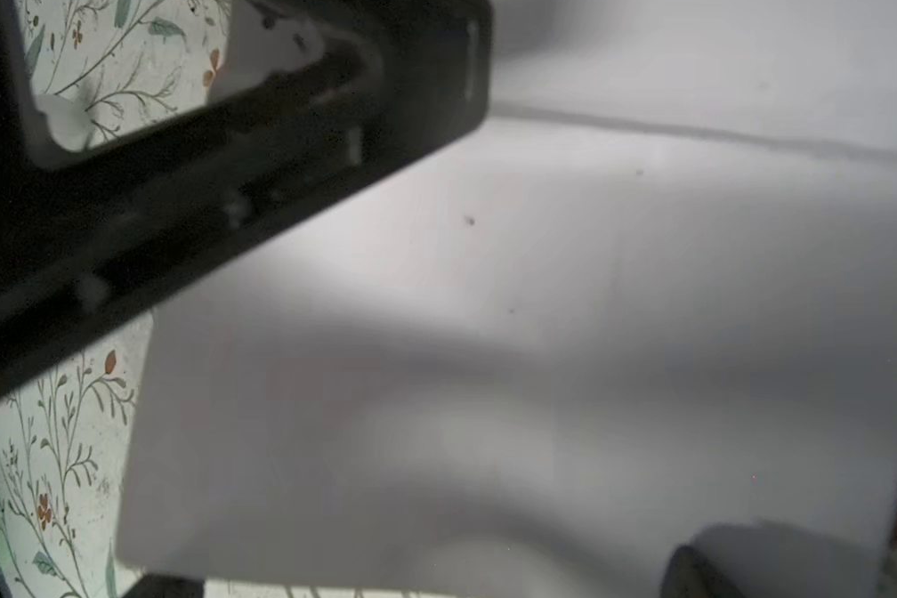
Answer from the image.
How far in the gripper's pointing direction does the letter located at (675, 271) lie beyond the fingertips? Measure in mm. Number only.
22
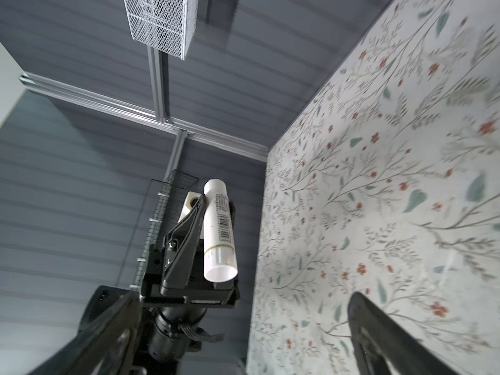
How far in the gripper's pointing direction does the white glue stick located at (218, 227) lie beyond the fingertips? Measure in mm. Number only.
77
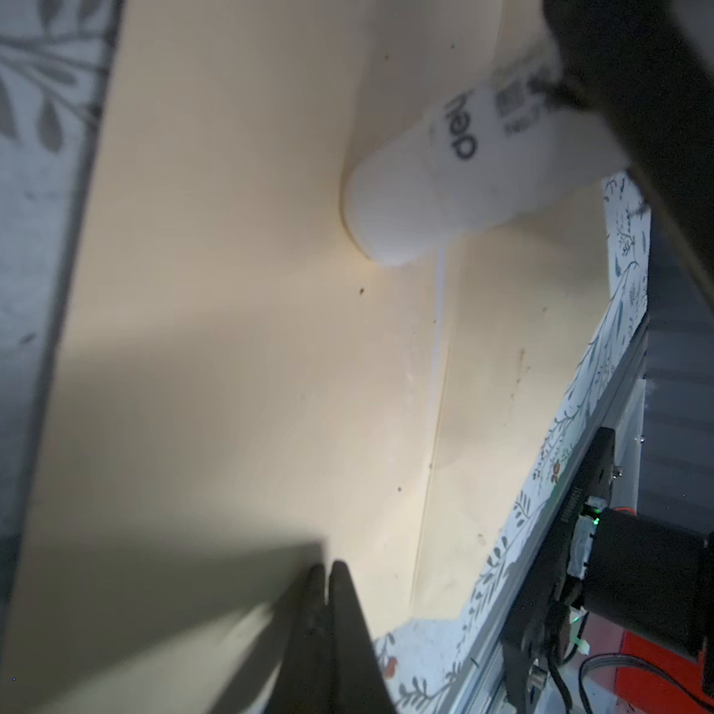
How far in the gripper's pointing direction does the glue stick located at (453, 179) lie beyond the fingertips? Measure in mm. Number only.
15
